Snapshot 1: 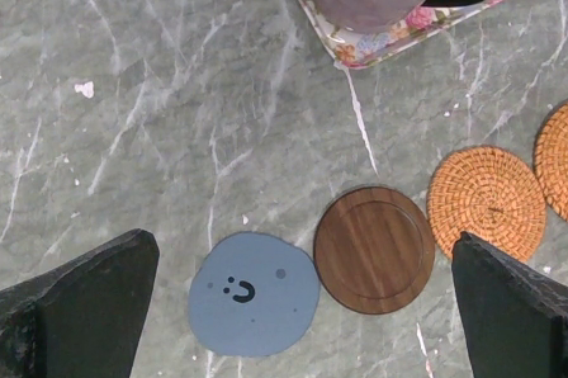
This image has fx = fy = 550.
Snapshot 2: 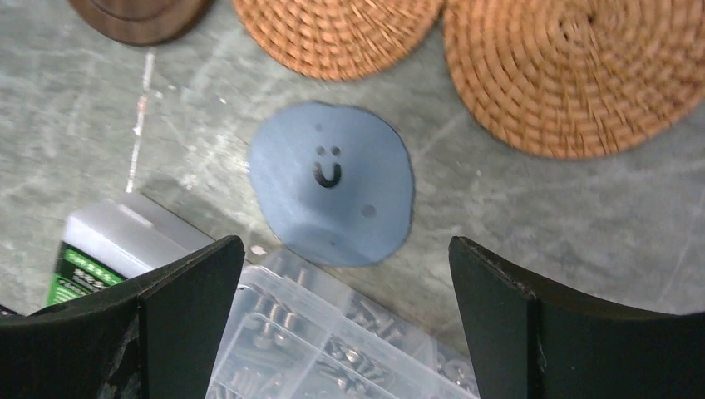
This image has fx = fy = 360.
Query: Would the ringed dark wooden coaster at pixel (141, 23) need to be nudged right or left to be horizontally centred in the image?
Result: Right.
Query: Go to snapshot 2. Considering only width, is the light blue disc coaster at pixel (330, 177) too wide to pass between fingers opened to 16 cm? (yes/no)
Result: No.
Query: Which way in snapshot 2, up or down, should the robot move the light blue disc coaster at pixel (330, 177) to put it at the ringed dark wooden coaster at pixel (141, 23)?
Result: Up.
